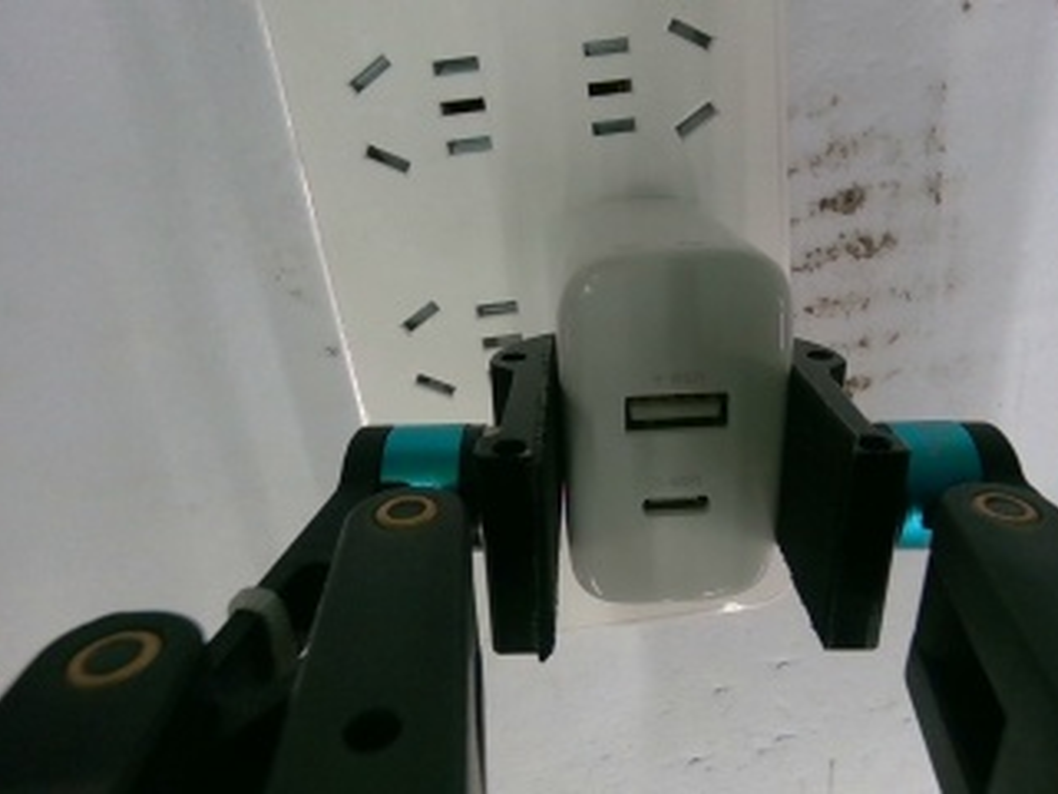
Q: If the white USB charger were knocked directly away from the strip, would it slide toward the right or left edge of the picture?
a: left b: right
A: b
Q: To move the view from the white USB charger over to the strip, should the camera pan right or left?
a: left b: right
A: a
